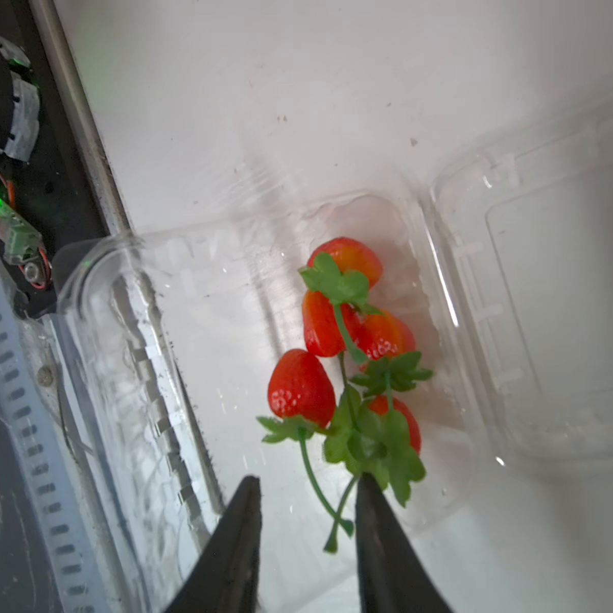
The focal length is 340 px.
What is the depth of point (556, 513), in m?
0.119
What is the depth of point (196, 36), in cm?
15.3
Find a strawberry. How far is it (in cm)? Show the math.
Location: (300, 391)
Endpoints: (270, 378), (334, 394)
Size in the image = sqrt((334 - 270)^2 + (394 - 378)^2) = 66 px
True size ≈ 2.3 cm
Depth = focal length * true size / size in the image = 340 * 2.3 / 66 = 11.8 cm
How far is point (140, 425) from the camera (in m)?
0.179
